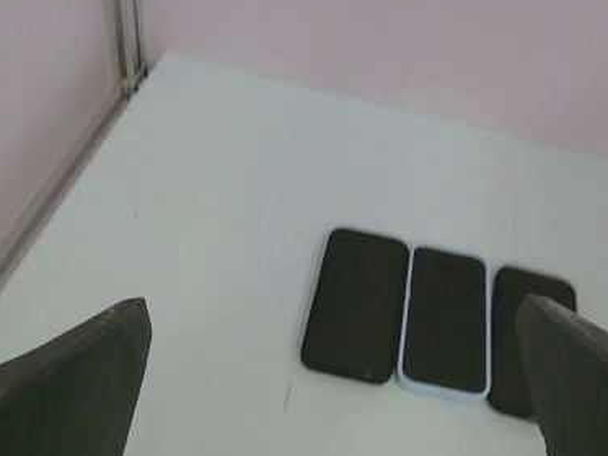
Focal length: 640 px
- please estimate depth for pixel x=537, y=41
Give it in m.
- Pixel x=537, y=41 sits about 0.637 m away.
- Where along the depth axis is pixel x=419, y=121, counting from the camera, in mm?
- Looks like 730 mm.
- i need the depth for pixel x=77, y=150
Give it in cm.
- 69.1 cm from the camera.
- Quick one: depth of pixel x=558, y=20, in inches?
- Pixel x=558, y=20 sits about 24.3 in away.
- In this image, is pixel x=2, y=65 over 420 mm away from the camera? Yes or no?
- yes
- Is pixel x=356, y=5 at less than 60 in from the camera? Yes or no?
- yes
